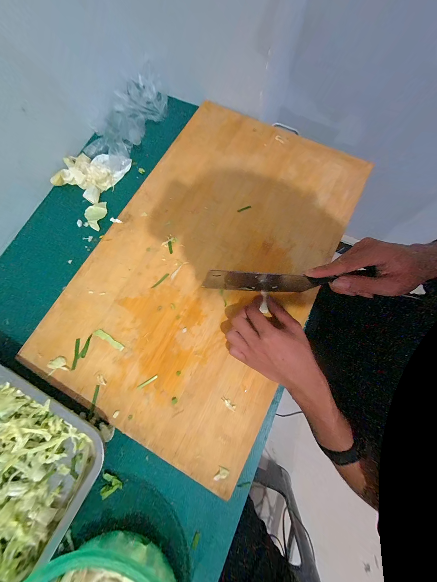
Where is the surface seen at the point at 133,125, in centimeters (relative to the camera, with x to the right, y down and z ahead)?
(-17.6, -34.5, 39.2)

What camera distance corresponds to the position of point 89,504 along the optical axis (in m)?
0.272

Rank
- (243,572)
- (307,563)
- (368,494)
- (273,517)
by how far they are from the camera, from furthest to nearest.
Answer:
(273,517), (307,563), (243,572), (368,494)

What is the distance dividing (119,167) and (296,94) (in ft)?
1.868

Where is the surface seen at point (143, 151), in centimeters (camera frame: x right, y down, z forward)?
(-17.1, -31.8, 42.8)

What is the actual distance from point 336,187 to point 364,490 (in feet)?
1.720

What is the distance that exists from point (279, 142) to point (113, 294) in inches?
18.35

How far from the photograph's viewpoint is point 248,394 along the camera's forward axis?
30.2 centimetres

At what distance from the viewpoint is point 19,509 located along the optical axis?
273 millimetres

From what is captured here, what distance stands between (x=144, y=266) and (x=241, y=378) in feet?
0.858

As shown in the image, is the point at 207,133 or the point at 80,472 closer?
the point at 80,472

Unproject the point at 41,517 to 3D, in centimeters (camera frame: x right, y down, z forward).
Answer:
(-25.4, 32.6, 27.1)

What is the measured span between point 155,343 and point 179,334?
4.4cm

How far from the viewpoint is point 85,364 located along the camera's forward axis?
0.314 metres

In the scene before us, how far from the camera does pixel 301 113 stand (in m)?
0.614

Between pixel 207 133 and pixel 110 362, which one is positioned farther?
pixel 207 133

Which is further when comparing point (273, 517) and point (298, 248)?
point (273, 517)

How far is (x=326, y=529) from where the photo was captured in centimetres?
76.5

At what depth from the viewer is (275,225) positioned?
0.370 metres

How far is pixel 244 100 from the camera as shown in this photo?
2.079ft

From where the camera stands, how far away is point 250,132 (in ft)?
1.376

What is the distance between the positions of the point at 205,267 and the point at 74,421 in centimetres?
30.7

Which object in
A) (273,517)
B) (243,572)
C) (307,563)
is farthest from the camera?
(273,517)
